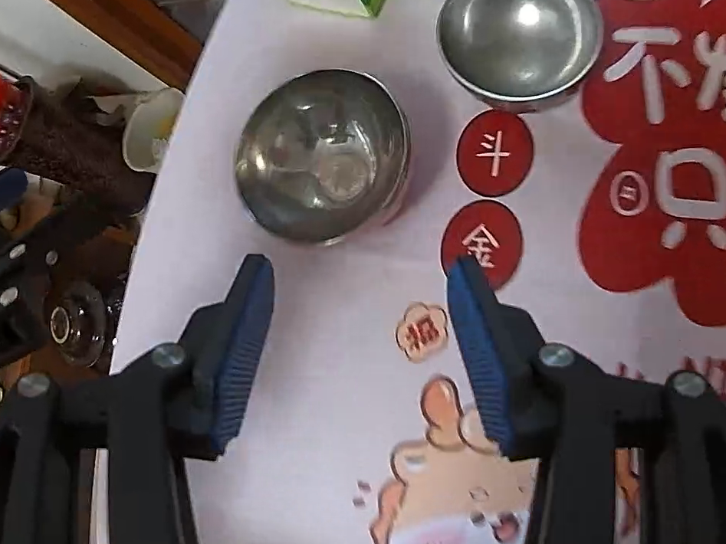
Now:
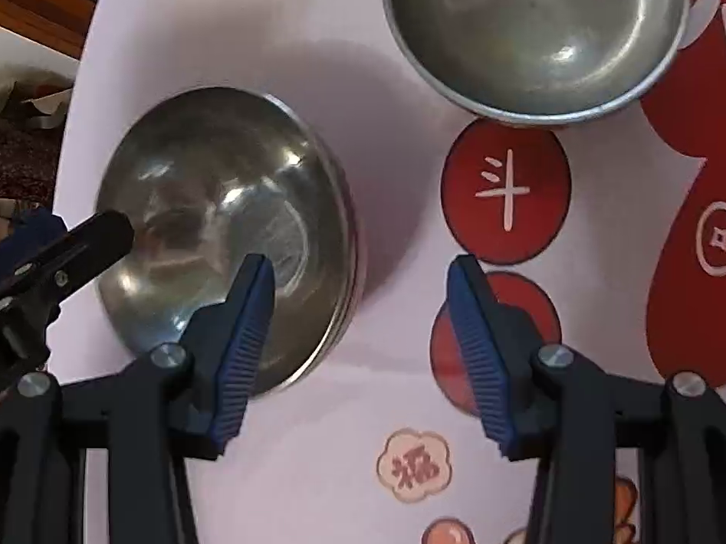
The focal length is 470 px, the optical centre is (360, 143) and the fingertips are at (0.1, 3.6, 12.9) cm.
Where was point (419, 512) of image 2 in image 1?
[422, 370]
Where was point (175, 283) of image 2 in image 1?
[288, 182]
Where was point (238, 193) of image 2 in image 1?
[337, 134]
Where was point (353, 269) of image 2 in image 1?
[397, 190]
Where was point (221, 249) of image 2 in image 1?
[321, 166]
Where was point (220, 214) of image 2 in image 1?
[324, 146]
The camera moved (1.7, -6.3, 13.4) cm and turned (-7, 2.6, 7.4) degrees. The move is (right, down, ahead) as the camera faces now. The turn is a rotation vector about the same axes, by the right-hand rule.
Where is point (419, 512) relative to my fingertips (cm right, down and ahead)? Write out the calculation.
Same point in image 1: (422, 370)
Lens distortion: too large to triangulate
Depth ~ 16.8 cm
Right of the camera ~ 2.8 cm
Down from the camera ~ 17.3 cm
Offset = (right, down, depth) - fingertips = (2.8, 17.3, 16.8) - (0.1, 3.6, 12.9) = (2.7, 13.7, 3.9) cm
Would the fingertips close on that exact spot? no
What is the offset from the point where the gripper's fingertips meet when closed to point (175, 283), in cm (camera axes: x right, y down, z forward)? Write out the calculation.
Same point in image 1: (288, 182)
Lens distortion: large, but it has little effect on this depth
With the camera's turn undone = (288, 182) rotated by (7, -2.6, -7.4) degrees = (268, 135)
Parallax in y = 135 - 283 = -148 px
Pixels from centre = 135 - 143 = -8 px
Depth = (focal length * move down - pixels from centre * move ahead) / parallax = (470 * (-6.3) - (-8) * 13.4) / (-148) = (-2961 - (-107.2)) / (-148) = -2853.8 / (-148) = 19.3 cm
Right of the camera ~ -8.3 cm
Down from the camera ~ 6.3 cm
Offset = (right, down, depth) - fingertips = (-8.3, 6.3, 19.3) - (0.1, 3.6, 12.9) = (-8.4, 2.7, 6.4) cm
Would the fingertips close on that exact spot? no
